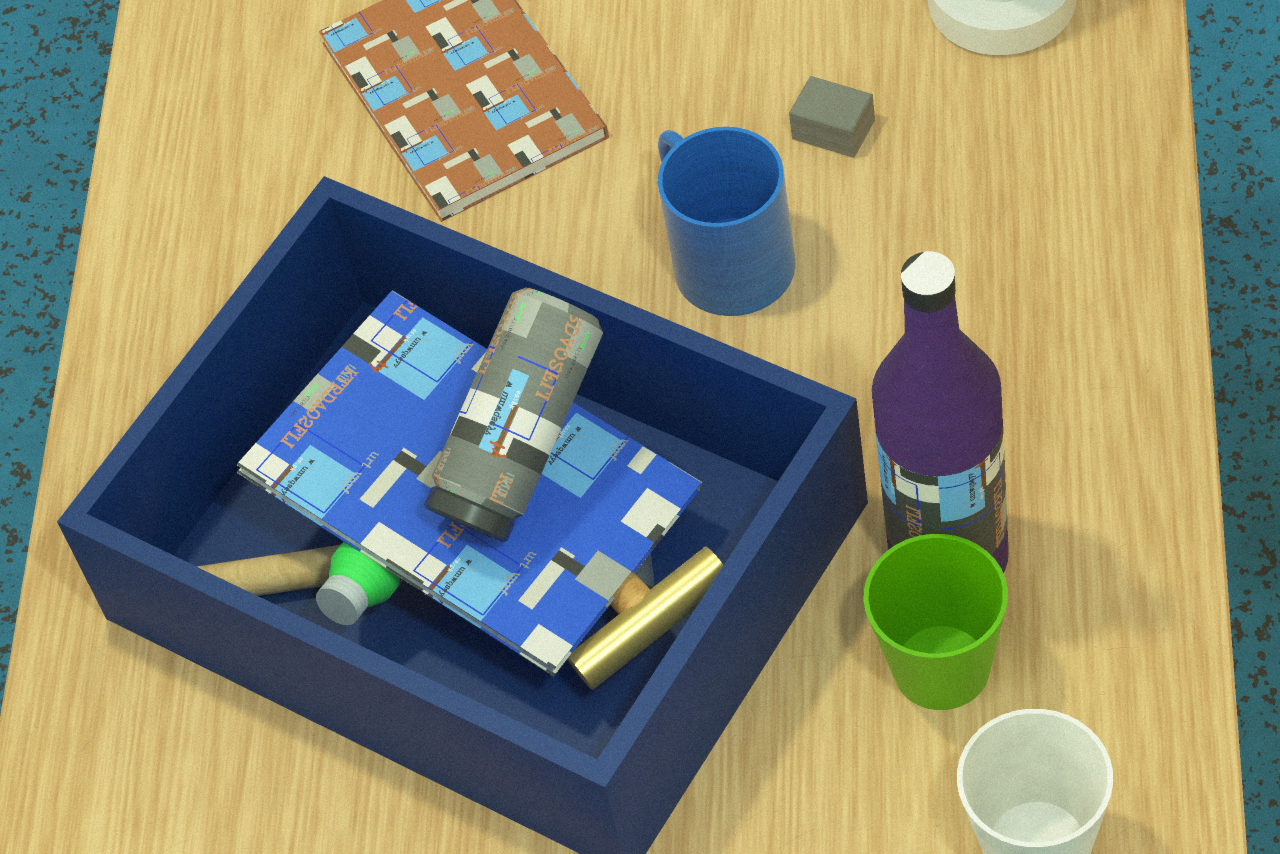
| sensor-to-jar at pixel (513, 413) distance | 1.95 m. |
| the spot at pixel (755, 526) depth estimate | 1.93 m. |
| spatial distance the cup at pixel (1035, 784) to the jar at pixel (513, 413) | 0.38 m. |
